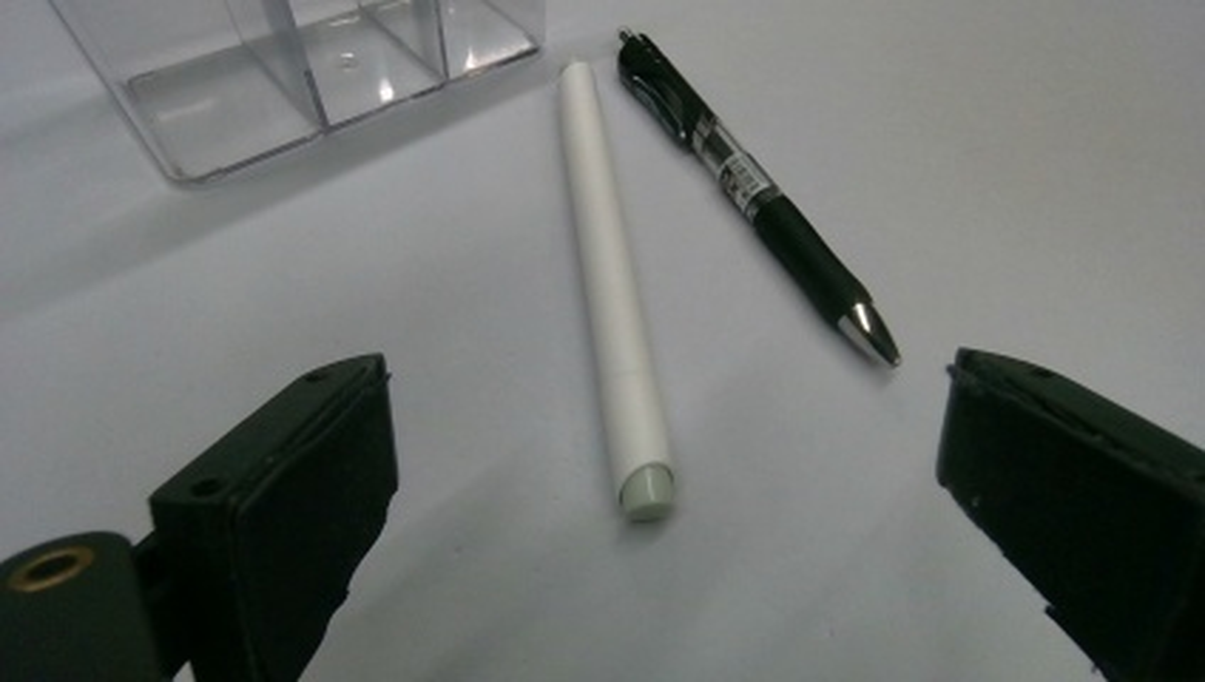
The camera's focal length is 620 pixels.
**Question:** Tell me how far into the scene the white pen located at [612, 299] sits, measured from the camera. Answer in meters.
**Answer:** 0.147 m.

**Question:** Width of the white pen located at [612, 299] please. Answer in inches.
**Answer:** 0.5 in.

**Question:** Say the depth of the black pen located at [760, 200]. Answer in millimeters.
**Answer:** 169 mm.

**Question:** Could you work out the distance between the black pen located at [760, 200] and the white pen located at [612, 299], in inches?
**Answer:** 2.2 in.

